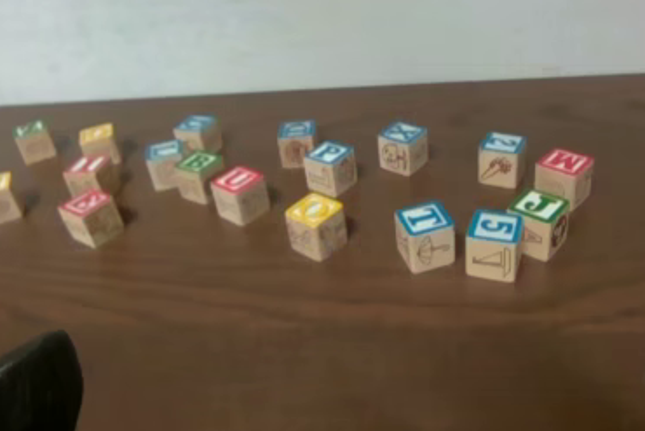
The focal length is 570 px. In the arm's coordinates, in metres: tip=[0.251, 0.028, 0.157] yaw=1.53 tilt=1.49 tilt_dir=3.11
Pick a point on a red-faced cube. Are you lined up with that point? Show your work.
Red-faced cube: pixel (239, 185)
Spot straight below the gripper: below the picture
Offset right in the picture: about -0.102 m
Offset up in the picture: about 0.291 m
Picture right, in the arm's axes = (cos(yaw), sin(yaw)) = (cos(1.53), sin(1.53)) = (0.041, 0.999)
Picture up, in the arm's axes = (-sin(yaw), cos(yaw)) = (-0.999, 0.041)
Move = offset right * picture right + offset up * picture up = -0.102 * (0.041, 0.999) + 0.291 * (-0.999, 0.041) = (-0.295, -0.090) m
New position = tip + move = (0.251, 0.028) + (-0.295, -0.090) = (-0.044, -0.062) m
Distance to move = sqrt((-0.295)^2 + (-0.090)^2) = 0.308 m
Lined up (within 0.02 m)? 0.308 >= 0.02, so no
